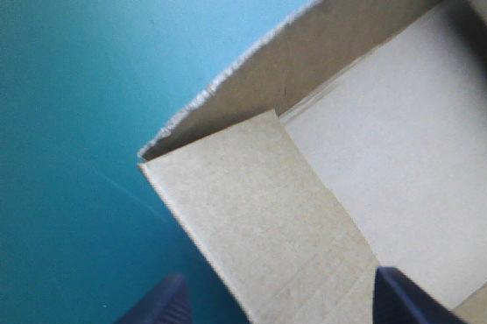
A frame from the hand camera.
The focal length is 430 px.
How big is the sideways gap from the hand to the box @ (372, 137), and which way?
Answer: 6.5 cm to the right or so.
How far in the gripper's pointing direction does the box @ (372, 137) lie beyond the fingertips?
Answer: Roughly 18.4 cm.
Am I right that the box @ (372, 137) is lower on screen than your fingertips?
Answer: No.
